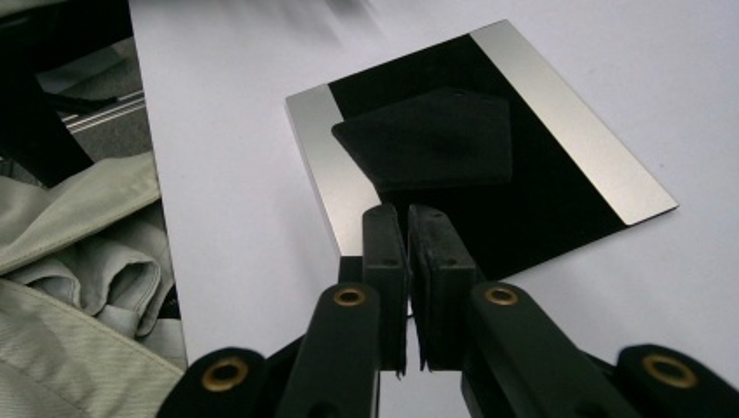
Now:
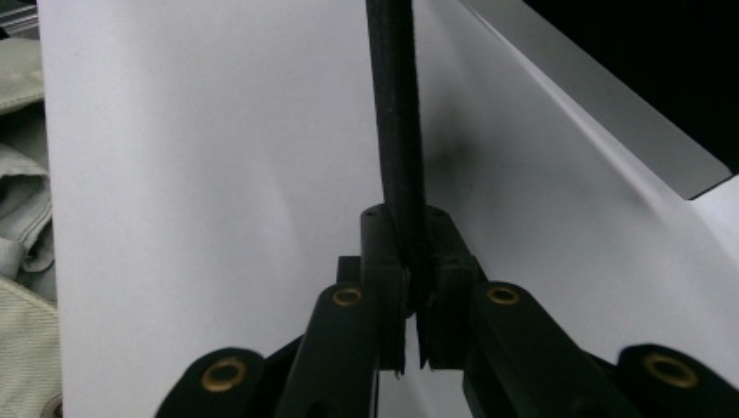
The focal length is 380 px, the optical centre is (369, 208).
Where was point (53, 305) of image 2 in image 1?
[164, 358]
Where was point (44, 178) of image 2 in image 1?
[147, 264]
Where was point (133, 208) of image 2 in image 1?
[233, 278]
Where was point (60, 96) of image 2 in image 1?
[175, 206]
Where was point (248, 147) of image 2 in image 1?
[308, 230]
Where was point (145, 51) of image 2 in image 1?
[231, 170]
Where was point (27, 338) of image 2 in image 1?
[148, 383]
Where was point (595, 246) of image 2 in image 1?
[550, 277]
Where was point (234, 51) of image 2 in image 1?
[292, 165]
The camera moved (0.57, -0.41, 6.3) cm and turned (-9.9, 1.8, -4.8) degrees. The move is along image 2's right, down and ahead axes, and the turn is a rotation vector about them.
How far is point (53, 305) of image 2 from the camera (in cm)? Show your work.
Same point in image 1: (164, 358)
Lens distortion: small
Corrected for the turn = (164, 358) rotated by (9.9, -1.8, 4.8) degrees = (150, 271)
Shift in x = 150 - 53 = 97 px
Pixels from centre = 150 - 369 = -219 px
Depth = (focal length * move right - pixels from centre * move ahead) / shift = (380 * 0.57 - (-219) * 6.3) / 97 = (216.6 - (-1379.7)) / 97 = 1596.3 / 97 = 16.5 cm
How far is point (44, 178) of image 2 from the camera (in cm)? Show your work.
Same point in image 1: (147, 264)
Lens distortion: small
Corrected for the turn = (147, 264) rotated by (9.9, -1.8, 4.8) degrees = (131, 179)
Shift in x = 131 - 44 = 87 px
Pixels from centre = 131 - 369 = -238 px
Depth = (focal length * move right - pixels from centre * move ahead) / shift = (380 * 0.57 - (-238) * 6.3) / 87 = (216.6 - (-1499.4)) / 87 = 1716 / 87 = 19.7 cm
